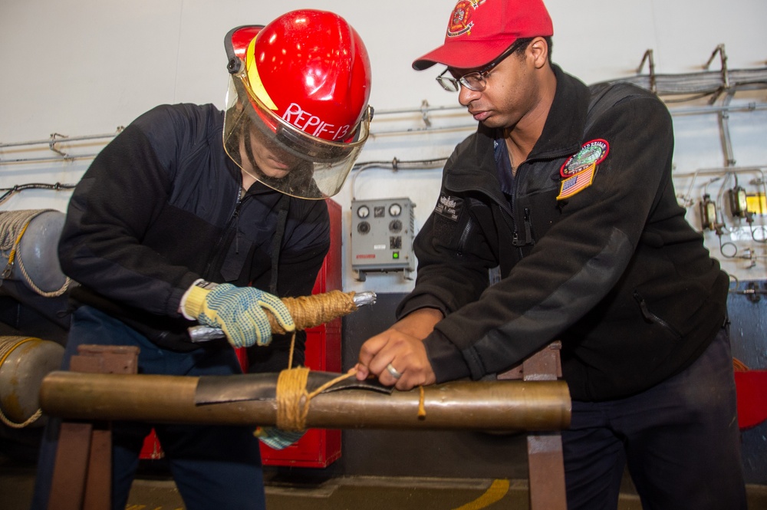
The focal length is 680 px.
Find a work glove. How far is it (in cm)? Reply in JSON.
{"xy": [236, 311], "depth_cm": 113.8}
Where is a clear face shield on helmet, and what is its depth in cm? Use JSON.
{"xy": [286, 146], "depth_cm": 122.5}
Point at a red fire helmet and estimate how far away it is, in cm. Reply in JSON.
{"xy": [297, 101], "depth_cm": 121.2}
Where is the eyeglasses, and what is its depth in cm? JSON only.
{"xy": [472, 77], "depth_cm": 131.0}
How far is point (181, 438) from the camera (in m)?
1.304
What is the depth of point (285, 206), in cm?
138.9
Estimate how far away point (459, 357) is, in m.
1.058
